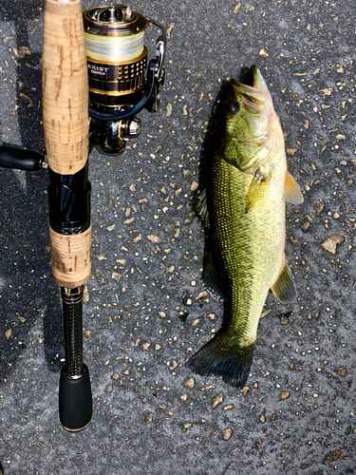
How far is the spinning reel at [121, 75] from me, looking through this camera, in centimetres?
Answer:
47.3 cm
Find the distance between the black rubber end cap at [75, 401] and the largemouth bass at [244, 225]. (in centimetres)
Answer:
19.6 cm
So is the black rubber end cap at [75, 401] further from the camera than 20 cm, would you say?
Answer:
yes
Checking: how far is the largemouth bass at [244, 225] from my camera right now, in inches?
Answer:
21.5 in
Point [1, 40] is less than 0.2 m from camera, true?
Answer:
no
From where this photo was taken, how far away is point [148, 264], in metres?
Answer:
0.604 m
